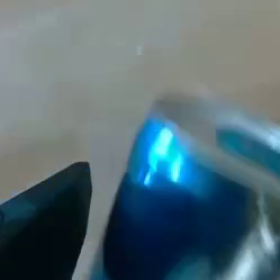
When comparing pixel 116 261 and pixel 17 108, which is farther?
pixel 17 108

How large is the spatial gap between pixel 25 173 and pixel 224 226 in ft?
0.329

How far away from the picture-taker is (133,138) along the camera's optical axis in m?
0.135

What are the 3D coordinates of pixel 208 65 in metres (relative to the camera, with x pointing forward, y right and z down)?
(0.119, 0.023, -0.024)

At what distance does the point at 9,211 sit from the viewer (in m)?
0.077

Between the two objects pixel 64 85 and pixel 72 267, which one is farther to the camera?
pixel 64 85

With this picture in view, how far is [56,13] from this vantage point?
135mm

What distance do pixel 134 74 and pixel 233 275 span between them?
74 millimetres

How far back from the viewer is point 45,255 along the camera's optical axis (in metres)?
0.080

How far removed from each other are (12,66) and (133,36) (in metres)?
0.053

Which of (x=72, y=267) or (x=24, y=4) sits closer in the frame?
(x=72, y=267)

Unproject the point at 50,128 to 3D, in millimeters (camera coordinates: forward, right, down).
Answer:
(148, -35, -5)

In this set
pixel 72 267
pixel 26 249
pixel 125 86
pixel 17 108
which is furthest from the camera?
pixel 17 108

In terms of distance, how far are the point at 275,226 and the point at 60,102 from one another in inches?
3.66

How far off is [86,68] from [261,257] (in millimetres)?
88

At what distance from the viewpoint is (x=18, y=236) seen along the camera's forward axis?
0.070 metres

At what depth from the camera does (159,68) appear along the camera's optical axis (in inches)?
4.93

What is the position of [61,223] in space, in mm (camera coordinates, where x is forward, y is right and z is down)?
(87, -18, 19)

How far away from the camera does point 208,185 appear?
0.083 m

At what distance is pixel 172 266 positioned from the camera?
0.087 metres

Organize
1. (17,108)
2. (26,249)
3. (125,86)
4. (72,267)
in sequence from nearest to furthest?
(26,249) < (72,267) < (125,86) < (17,108)

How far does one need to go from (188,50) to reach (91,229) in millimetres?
81

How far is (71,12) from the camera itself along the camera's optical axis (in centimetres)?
13.3
